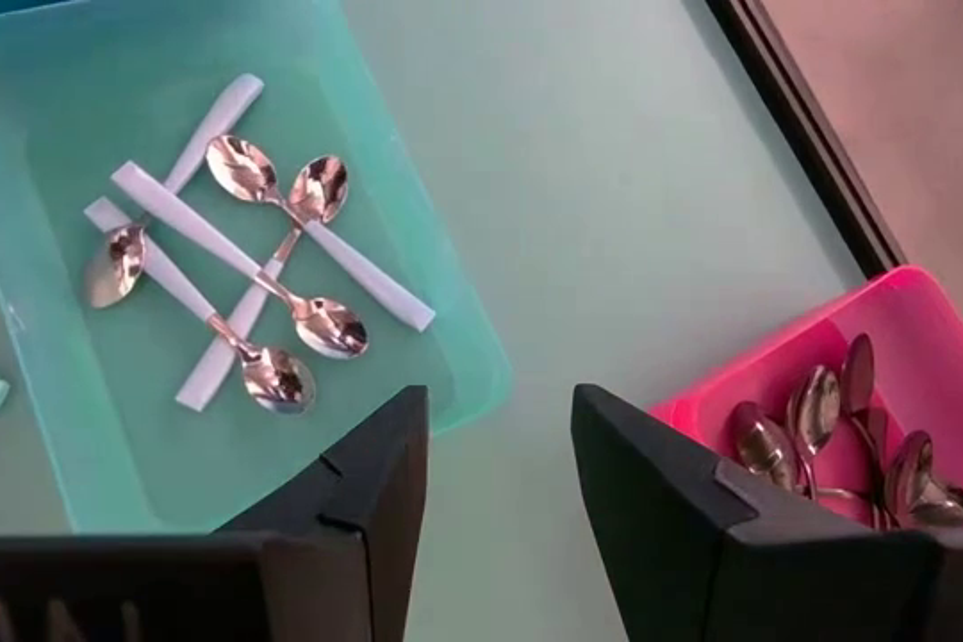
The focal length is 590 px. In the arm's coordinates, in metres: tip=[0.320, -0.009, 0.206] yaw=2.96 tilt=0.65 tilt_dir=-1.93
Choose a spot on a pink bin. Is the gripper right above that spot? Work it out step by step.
Pink bin: at (944, 339)
Spot straight below the gripper: (422, 464)
Gap right in the image ≈ 0.302 m
Gap up in the image ≈ 0.070 m
Image right, in the arm's axes = (cos(yaw), sin(yaw)) = (cos(2.96), sin(2.96)) = (-0.984, 0.181)
Image up, in the arm's axes = (-sin(yaw), cos(yaw)) = (-0.181, -0.984)
Move = gap right * image right + gap up * image up = 0.302 * (-0.984, 0.181) + 0.070 * (-0.181, -0.984) = (-0.310, -0.014) m
Goal = tip + move = (0.320, -0.009) + (-0.310, -0.014) = (0.010, -0.023) m
Distance to move = sqrt((-0.310)^2 + (-0.014)^2) = 0.310 m
Lined up (within 0.02 m)? 0.310 >= 0.02, so no
